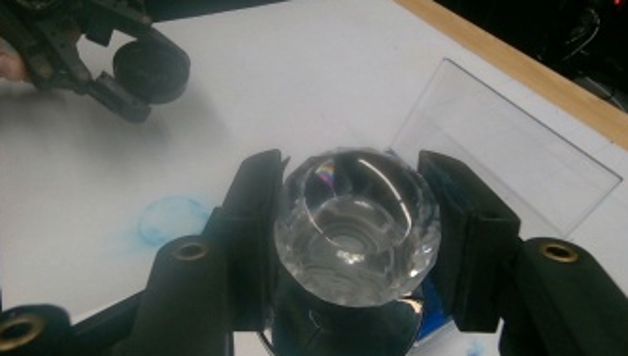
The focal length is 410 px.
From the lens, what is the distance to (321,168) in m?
0.092

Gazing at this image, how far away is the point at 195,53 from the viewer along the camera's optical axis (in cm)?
44.4

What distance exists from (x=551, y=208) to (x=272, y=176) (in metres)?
0.224

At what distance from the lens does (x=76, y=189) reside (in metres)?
0.302

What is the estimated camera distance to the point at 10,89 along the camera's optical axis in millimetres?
377

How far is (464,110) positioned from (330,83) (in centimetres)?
17.1

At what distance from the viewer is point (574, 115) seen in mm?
445

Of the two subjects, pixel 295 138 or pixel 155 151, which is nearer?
pixel 155 151

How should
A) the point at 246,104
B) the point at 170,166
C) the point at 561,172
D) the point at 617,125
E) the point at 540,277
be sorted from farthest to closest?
the point at 617,125 > the point at 246,104 > the point at 170,166 > the point at 561,172 > the point at 540,277

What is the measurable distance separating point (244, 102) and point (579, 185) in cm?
28.0

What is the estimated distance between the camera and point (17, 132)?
0.339 meters

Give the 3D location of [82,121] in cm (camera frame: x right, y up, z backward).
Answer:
(-20.2, 4.9, -35.5)

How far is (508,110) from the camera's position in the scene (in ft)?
0.859

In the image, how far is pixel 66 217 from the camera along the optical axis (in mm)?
284

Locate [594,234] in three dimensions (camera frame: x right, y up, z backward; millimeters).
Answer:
(212, -43, -307)

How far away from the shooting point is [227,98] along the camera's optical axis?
391mm

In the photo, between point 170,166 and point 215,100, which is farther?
point 215,100

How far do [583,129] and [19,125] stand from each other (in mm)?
518

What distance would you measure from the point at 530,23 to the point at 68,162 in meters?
1.573

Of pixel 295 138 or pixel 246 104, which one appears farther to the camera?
pixel 246 104

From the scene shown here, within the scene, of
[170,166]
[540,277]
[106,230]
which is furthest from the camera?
[170,166]

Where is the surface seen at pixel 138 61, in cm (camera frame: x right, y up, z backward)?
(-13.6, 9.1, -31.7)

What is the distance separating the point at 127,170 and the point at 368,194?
27.7cm
